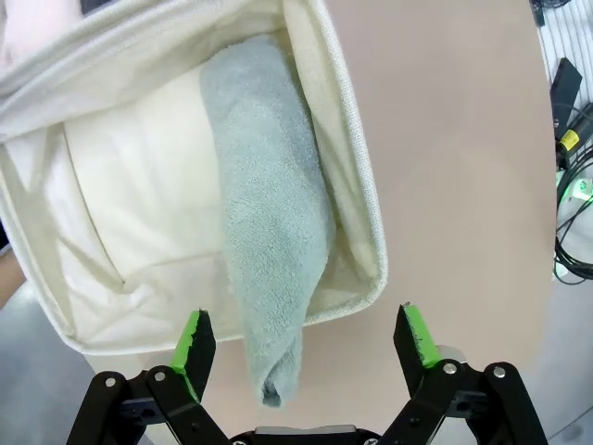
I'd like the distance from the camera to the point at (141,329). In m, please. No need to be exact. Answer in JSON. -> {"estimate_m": 0.25}
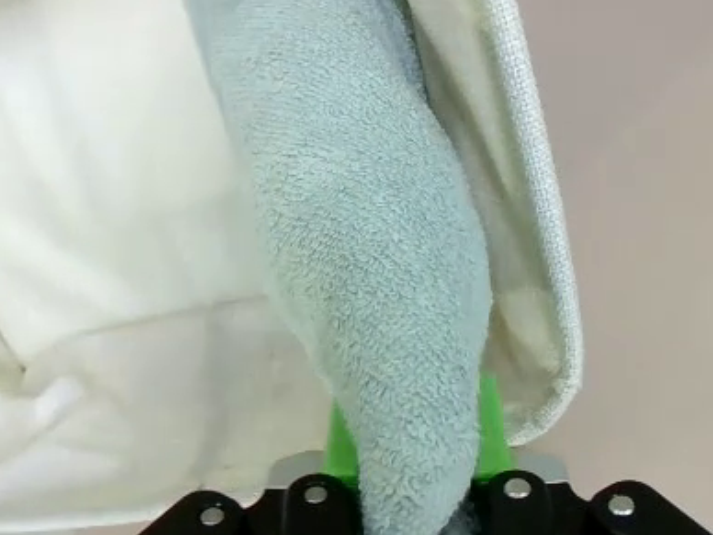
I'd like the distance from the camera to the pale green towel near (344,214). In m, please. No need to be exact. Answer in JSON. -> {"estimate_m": 0.14}
